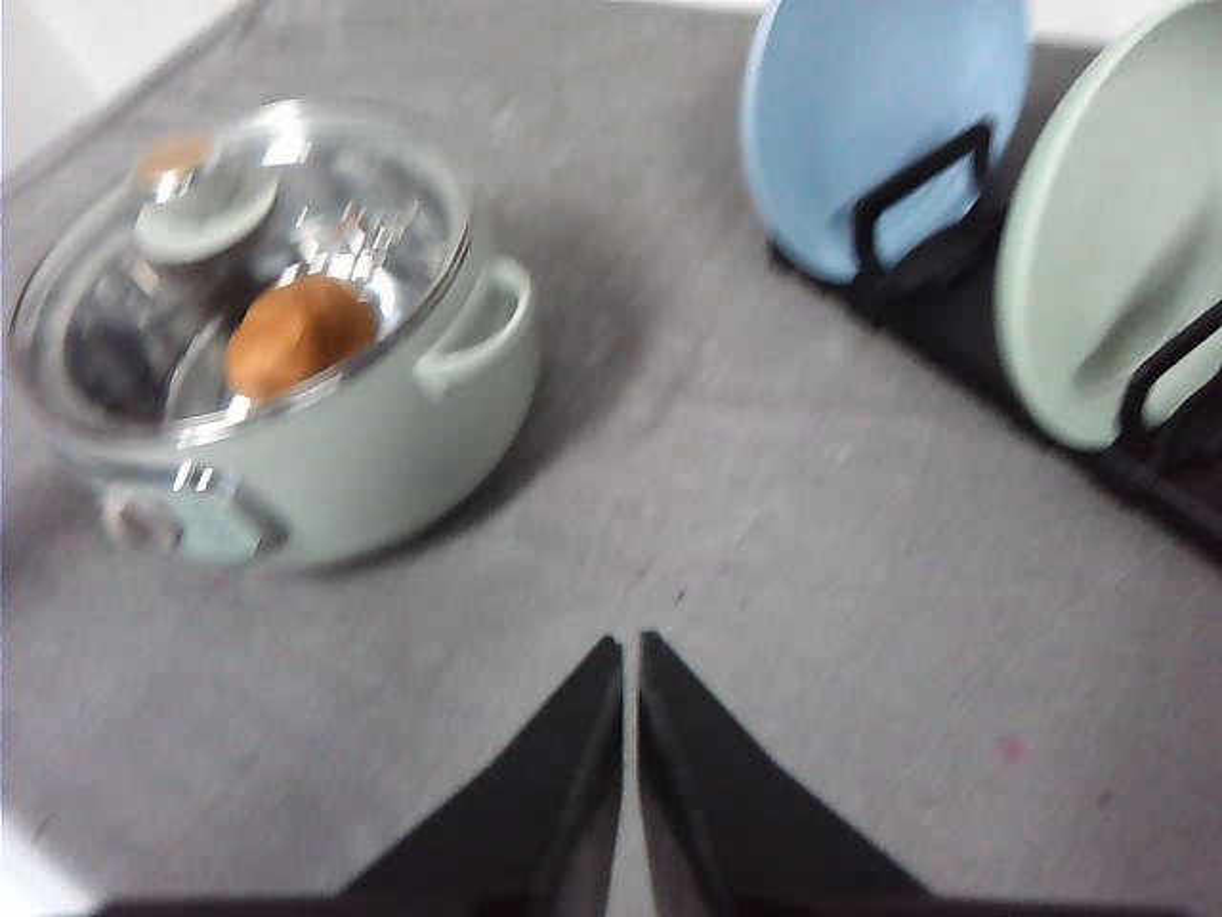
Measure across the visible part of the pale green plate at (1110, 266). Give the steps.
Real size ≈ 17.7 cm
Edges: (1108, 48), (1108, 444)
Size in the image = 444 - 48 = 396 px
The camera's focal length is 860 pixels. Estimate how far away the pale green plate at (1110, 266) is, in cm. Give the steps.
Distance from the camera = focal length · real size / size in the image = 860 · 17.7 / 396 = 38.4 cm
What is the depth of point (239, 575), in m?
0.49
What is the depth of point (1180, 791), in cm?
34.7
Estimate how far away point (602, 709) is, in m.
0.10
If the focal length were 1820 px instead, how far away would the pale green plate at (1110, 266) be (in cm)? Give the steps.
Distance from the camera = focal length · real size / size in the image = 1820 · 17.7 / 396 = 81.3 cm
